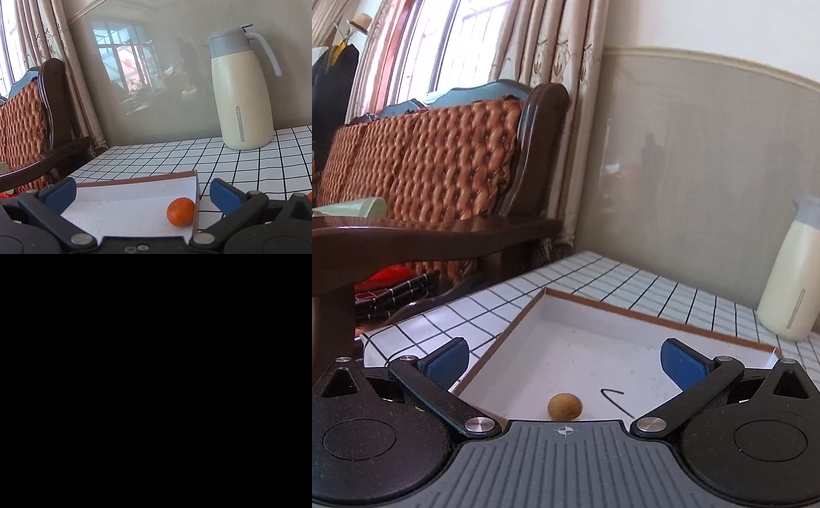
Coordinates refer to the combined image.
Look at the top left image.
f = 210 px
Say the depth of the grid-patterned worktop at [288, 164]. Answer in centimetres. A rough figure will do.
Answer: 33 cm
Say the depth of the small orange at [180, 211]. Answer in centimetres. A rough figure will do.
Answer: 26 cm
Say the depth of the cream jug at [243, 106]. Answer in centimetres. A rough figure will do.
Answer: 41 cm
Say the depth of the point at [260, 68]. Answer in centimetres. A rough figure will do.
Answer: 41 cm
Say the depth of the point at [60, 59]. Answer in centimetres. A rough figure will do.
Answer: 74 cm
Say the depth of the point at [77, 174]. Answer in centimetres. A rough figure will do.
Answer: 57 cm
